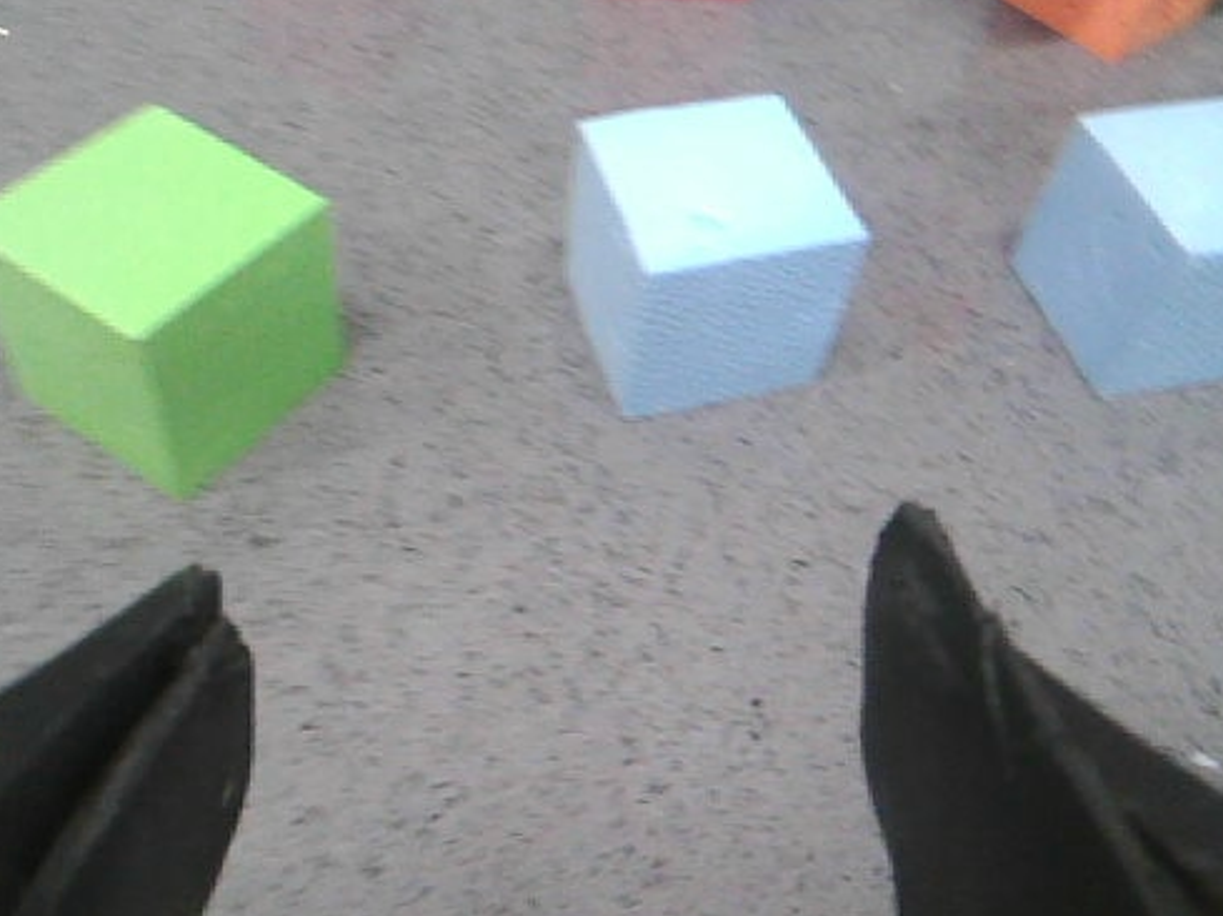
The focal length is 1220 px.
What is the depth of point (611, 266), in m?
0.324
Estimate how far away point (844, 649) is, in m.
0.299
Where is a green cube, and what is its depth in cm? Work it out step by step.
Location: (151, 269)
Edge pixels: (82, 142), (259, 436)
Span in pixels = √((259 - 82)² + (436 - 142)²) = 343 px
Real span ≈ 8.4 cm
Depth = focal length × real span / span in pixels = 1220 × 8.4 / 343 = 29.9 cm
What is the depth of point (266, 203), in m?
0.296
